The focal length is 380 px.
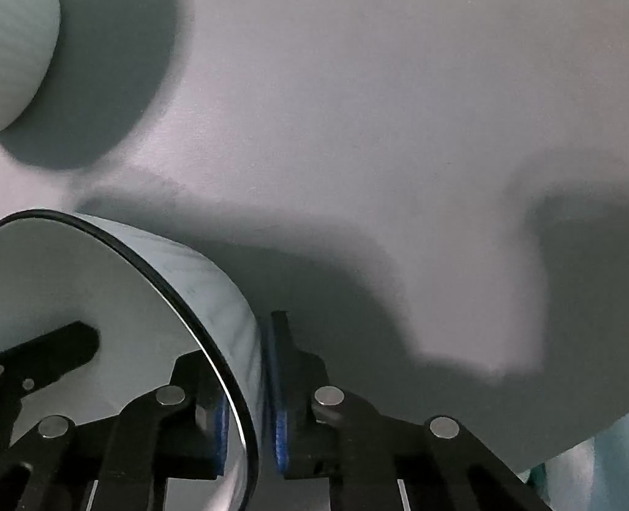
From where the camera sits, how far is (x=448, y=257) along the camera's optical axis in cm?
13.2

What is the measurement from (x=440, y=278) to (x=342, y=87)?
0.254 feet

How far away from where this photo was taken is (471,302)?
0.436ft

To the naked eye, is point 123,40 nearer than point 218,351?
No

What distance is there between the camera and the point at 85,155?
145 millimetres

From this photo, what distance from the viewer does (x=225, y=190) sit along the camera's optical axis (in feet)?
0.46

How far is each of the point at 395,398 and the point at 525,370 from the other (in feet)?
0.18

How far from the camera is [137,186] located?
5.68 inches

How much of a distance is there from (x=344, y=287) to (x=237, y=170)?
0.06m

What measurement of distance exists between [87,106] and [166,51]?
0.05 metres

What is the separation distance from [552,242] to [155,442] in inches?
5.63

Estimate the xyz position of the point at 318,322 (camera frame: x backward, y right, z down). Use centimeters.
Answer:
(-14.2, 0.2, 2.5)

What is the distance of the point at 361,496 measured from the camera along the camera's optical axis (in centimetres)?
5.6

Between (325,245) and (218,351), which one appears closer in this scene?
(218,351)

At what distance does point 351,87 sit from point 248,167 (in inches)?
1.90

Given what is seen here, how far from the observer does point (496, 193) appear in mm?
127

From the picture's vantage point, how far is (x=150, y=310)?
5.25 inches

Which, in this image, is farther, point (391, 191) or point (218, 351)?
point (391, 191)

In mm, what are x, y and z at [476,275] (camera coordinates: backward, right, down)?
(-132, 60, 8)

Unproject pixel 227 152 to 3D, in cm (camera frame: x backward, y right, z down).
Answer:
(-13.8, -3.2, -3.9)

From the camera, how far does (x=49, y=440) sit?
5.6 cm
